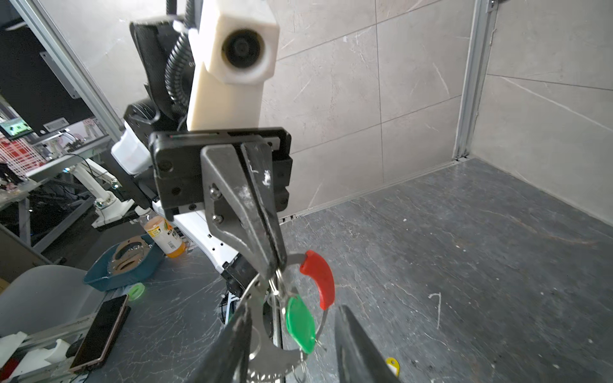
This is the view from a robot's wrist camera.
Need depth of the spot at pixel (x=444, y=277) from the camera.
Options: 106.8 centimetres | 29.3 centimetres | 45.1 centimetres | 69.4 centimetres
45.1 centimetres
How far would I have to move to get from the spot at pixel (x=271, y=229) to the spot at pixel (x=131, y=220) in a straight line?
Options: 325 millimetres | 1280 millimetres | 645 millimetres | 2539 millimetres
1280 millimetres
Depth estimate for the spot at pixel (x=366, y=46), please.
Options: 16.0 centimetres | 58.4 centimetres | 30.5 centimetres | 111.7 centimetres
58.4 centimetres
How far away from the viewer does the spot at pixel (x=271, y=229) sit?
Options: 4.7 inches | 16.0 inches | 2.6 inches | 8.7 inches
4.7 inches
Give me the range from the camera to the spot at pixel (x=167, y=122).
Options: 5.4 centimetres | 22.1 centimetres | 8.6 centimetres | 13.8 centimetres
22.1 centimetres
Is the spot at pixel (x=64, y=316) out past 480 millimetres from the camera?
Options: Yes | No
Yes
